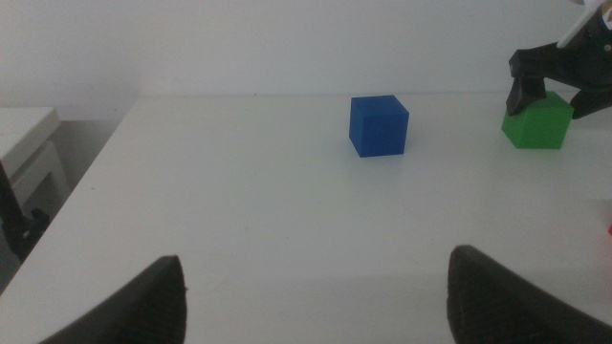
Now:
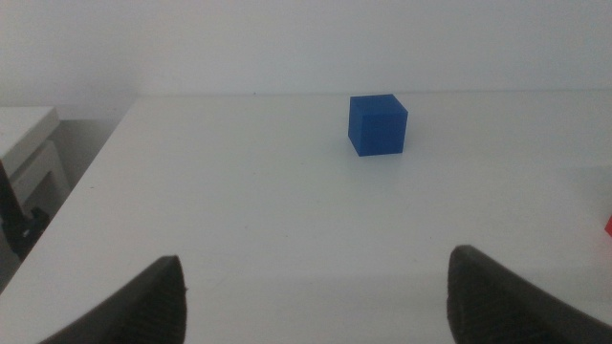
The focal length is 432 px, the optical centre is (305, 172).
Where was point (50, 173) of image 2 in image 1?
[50, 174]
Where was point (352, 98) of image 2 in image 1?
[353, 99]
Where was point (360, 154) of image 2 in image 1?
[361, 155]
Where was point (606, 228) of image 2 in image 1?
[609, 230]
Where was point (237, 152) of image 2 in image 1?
[238, 153]
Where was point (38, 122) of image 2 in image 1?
[39, 123]
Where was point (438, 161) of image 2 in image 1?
[439, 162]
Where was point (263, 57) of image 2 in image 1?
[264, 58]
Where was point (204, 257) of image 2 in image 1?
[204, 258]
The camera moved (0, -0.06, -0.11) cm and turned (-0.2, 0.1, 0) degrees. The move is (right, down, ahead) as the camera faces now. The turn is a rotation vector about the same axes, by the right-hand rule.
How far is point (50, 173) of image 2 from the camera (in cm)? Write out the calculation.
In image 1: (50, 174)
Lens distortion: small
Without the rotation = (50, 174) rotated by (0.2, -0.1, 0) degrees = (49, 172)
Parallax in x = 49 - 50 = -1 px, too small to triangulate
Depth ≈ 59.1 cm
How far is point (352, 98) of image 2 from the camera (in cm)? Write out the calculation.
In image 1: (353, 99)
Lens distortion: small
Without the rotation = (353, 99) rotated by (0.2, -0.1, 0) degrees = (352, 97)
Parallax in y = 97 - 98 = -1 px, too small to triangulate
Depth ≈ 49.8 cm
